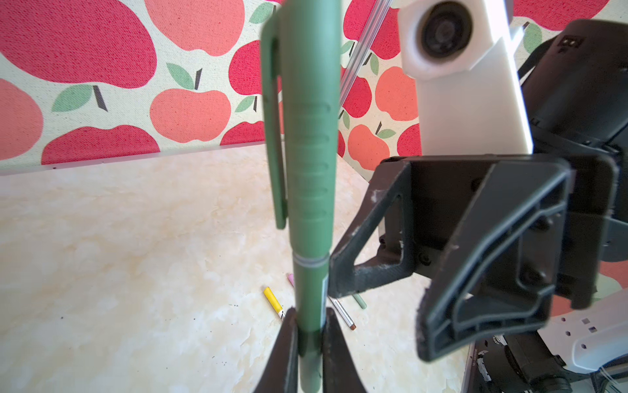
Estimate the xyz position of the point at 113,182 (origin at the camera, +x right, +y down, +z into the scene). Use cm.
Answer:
(-36.5, -1.7, 40.9)

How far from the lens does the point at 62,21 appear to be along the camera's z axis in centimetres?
32.1

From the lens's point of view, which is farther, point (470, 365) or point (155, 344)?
point (470, 365)

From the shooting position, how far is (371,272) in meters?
0.110

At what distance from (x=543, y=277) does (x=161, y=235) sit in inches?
17.85

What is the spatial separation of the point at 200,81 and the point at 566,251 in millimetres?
604

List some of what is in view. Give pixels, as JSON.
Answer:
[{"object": "dark green cap", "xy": [311, 136]}]

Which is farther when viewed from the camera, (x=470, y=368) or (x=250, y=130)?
(x=250, y=130)

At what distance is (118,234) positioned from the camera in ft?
1.148

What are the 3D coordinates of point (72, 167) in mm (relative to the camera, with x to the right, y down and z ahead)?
(-428, -40, 395)

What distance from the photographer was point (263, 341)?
329 mm

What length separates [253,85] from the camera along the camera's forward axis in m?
0.604

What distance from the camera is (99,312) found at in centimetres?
27.9

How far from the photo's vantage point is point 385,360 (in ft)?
1.250

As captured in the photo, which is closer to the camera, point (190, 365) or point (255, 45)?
point (190, 365)

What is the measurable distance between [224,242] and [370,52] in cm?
74.5

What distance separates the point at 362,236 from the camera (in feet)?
0.328

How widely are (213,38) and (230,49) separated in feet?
0.142
